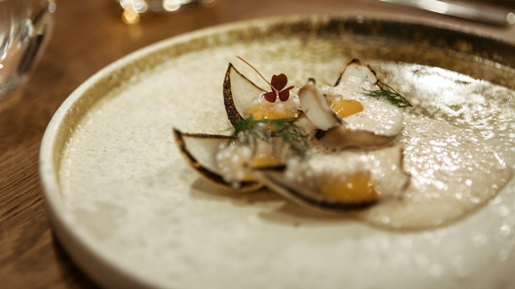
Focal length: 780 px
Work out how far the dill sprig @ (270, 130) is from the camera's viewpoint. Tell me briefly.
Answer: Approximately 11.6 in.
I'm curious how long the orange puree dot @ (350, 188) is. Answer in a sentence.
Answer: It's about 0.7 in long.
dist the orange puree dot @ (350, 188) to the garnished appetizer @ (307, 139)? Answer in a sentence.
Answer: It comes to 1.4 in.
